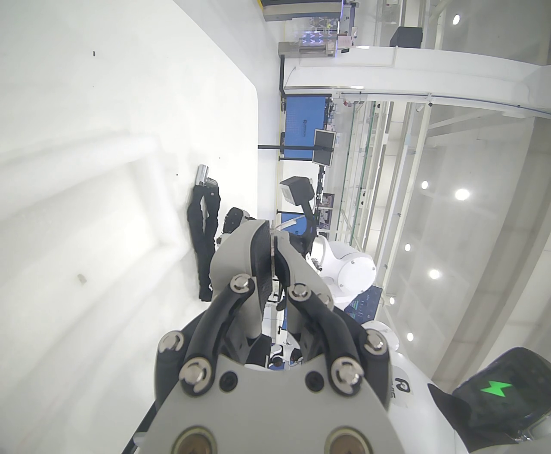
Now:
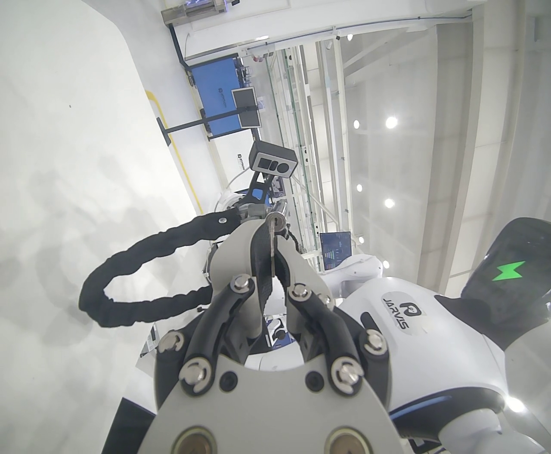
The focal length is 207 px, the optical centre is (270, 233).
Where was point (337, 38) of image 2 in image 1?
[430, 104]
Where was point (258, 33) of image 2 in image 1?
[356, 82]
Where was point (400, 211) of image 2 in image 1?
[443, 286]
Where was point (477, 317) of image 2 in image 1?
[457, 414]
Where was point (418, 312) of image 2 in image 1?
[408, 390]
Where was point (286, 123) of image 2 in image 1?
[354, 164]
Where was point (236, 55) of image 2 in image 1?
[329, 95]
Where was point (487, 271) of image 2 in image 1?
[481, 381]
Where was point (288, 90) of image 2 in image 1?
[366, 134]
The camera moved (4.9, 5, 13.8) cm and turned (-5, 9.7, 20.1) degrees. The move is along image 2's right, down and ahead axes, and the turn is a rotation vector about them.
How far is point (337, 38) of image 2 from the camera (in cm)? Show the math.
Same point in image 1: (430, 104)
Lens distortion: too large to triangulate
Depth by eye ≈ 327.3 cm
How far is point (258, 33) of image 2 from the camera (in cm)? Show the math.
Same point in image 1: (356, 82)
Lens distortion: too large to triangulate
Depth by eye ≈ 310.5 cm
